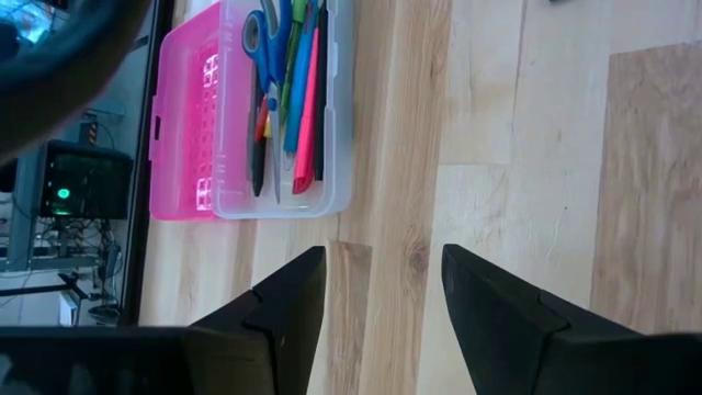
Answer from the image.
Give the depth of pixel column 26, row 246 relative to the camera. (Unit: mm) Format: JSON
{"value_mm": 2331}
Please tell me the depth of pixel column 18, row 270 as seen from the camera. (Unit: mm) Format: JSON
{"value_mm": 2331}
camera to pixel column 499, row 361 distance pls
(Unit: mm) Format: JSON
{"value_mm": 73}
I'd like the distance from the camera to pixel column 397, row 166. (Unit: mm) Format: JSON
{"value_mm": 247}
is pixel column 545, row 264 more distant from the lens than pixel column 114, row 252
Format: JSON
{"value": false}
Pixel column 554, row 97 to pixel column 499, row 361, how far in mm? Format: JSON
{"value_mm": 168}
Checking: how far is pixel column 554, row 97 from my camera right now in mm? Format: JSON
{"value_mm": 191}
